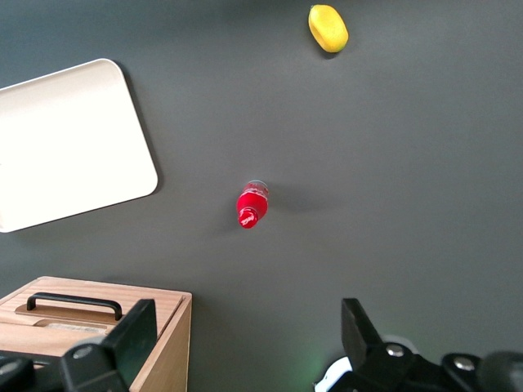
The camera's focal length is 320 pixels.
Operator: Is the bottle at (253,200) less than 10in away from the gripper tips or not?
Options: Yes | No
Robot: No
